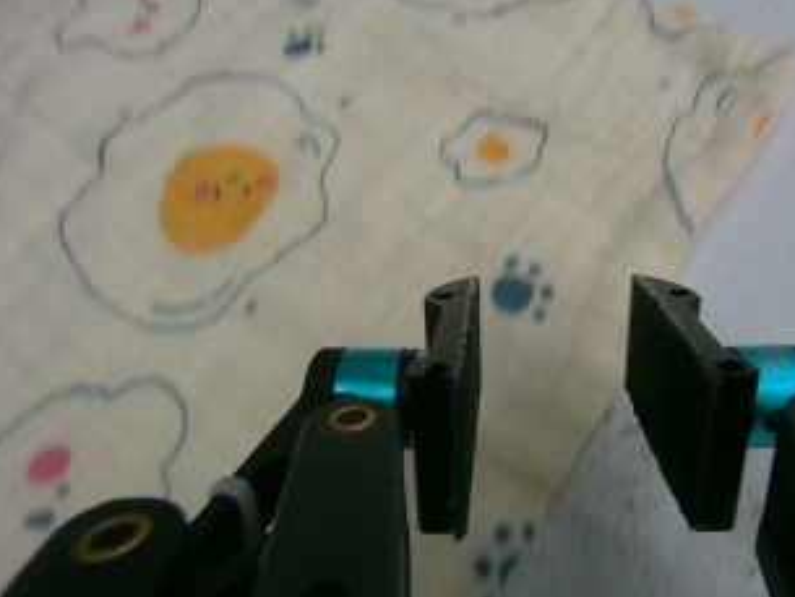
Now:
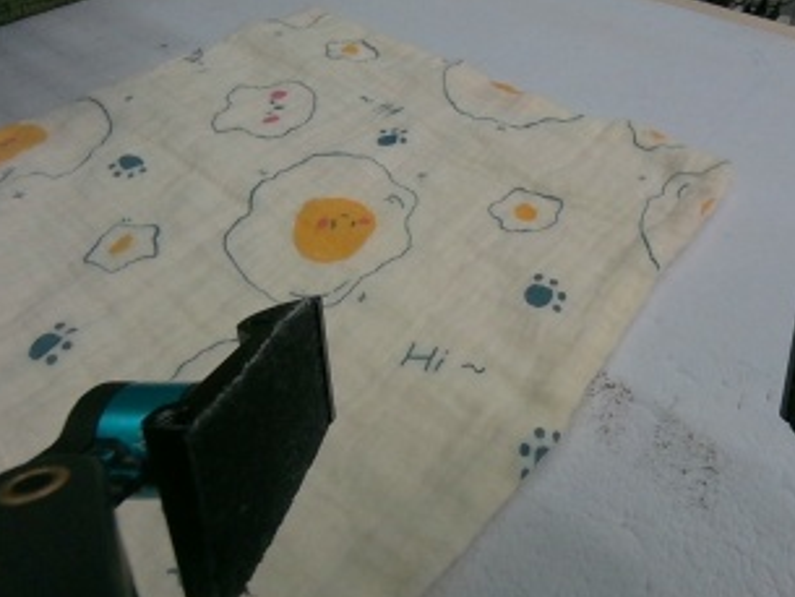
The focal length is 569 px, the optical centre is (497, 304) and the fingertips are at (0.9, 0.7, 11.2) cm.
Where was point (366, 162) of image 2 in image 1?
[267, 86]
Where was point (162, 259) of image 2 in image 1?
out of view
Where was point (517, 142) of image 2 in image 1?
[482, 38]
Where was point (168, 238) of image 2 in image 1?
out of view
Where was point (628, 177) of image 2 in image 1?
[644, 85]
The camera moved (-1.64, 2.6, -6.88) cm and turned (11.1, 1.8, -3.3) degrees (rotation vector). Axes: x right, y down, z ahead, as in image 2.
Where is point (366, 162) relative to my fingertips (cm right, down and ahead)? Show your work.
Match in image 1: (267, 86)
Lens distortion: small
With the camera's turn undone = (267, 86) rotated by (-11.1, -1.8, 3.3) degrees = (269, 191)
Shift in x = 269 - 366 = -97 px
Pixels from centre = 269 - 497 = -228 px
Depth = (focal length * move right - pixels from centre * move ahead) / shift = (569 * (-1.64) - (-228) * (-6.88)) / (-97) = (-933.16 - 1568.64) / (-97) = -2501.8 / (-97) = 25.8 cm
Right of the camera = (x - centre x) * depth / focal length = (366 - 497) * 25.8 / 569 = -5.9 cm
Down from the camera = (y - centre y) * depth / focal length = (162 - 304) * 25.8 / 569 = -6.4 cm
From the fingertips = (right, down, depth) - fingertips = (-5.9, -6.4, 25.8) - (0.9, 0.7, 11.2) = (-6.8, -7.1, 14.6) cm
Would closing now pinch that exact spot? no
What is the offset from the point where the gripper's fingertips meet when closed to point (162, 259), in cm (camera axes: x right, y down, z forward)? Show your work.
Match in image 1: out of view, so can't triangulate
Estimated depth: about 21.3 cm
Right of the camera = (x - centre x) * depth / focal length = (162 - 497) * 21.3 / 569 = -12.5 cm
Down from the camera = (y - centre y) * depth / focal length = (259 - 304) * 21.3 / 569 = -1.7 cm
From the fingertips = (right, down, depth) - fingertips = (-12.5, -1.7, 21.3) - (0.9, 0.7, 11.2) = (-13.4, -2.4, 10.1) cm
Would closing now pinch that exact spot? no
